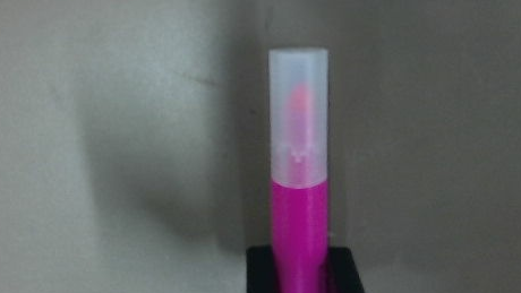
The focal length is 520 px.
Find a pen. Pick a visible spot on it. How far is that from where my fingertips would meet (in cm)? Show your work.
Where the fingertips would meet: pixel (298, 280), depth ≈ 16.0 cm
Pen: pixel (298, 70), depth ≈ 13.8 cm
Ahead = object depth - fingertip depth = 13.8 - 16.0 = -2.2 cm
Right of the fingertips ≈ -0.2 cm
Down from the fingertips ≈ -6.3 cm
Distance = √(ahead² + right² + down²) = √((-2.2)² + (-0.2)² + (-6.3)²) = 6.7 cm
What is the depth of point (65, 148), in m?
0.154
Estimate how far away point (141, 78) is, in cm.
15.1
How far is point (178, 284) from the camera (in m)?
0.162
